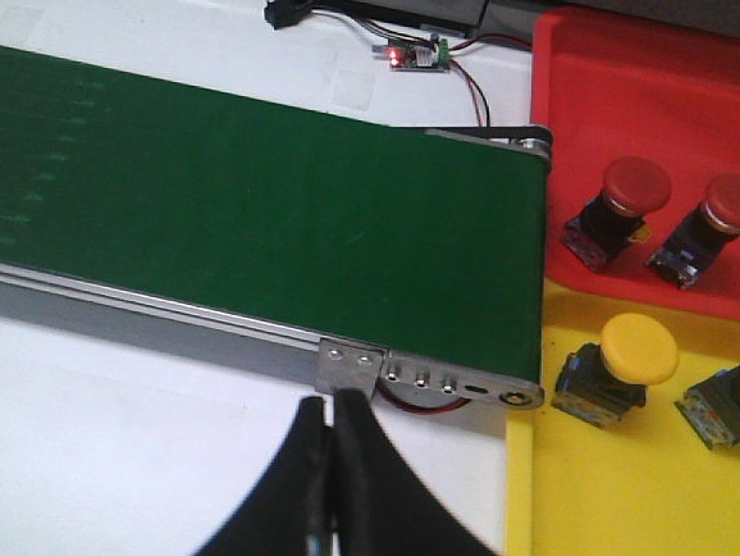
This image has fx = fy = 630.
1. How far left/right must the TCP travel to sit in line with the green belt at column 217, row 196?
Left by 6.6 cm
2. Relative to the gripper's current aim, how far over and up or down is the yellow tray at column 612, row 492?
Right by 15.3 cm, down by 16.6 cm
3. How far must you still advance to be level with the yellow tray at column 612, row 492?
About 18.8 cm
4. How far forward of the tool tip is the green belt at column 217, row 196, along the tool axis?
About 24.6 cm
